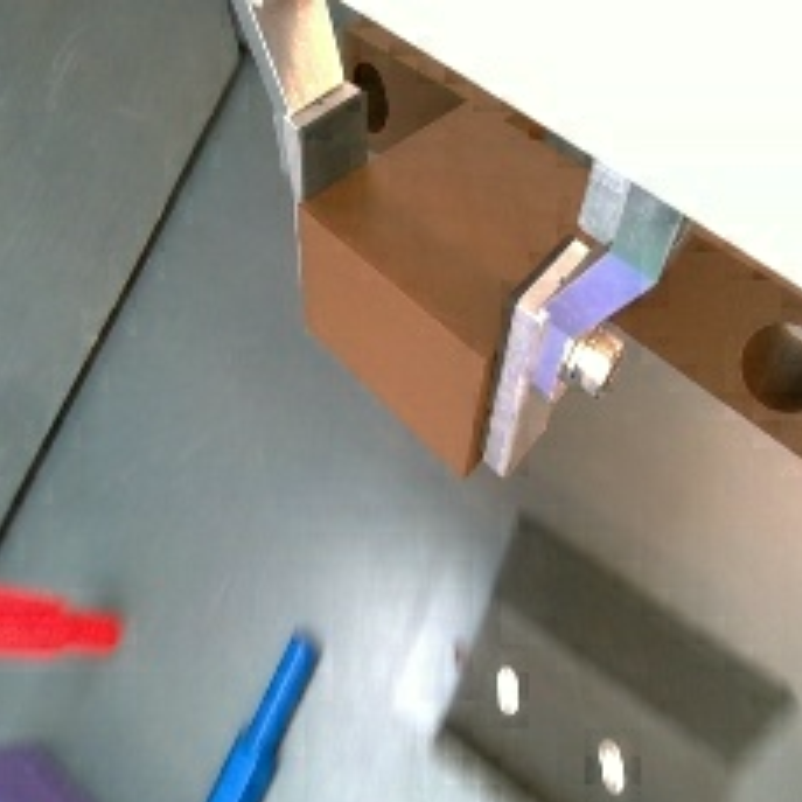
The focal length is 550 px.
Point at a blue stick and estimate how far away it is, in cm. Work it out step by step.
Location: (250, 754)
Edges: (230, 753), (275, 773)
Span in the image = sqrt((275 - 230)**2 + (773 - 753)**2) = 49 px
True span ~ 2.3 cm
Distance from the camera = focal length * true span / span in the image = 550 * 2.3 / 49 = 25.8 cm
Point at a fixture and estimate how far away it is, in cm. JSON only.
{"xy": [628, 719], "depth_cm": 25.1}
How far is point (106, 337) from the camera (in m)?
0.36
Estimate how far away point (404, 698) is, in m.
0.28
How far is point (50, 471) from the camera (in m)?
0.34
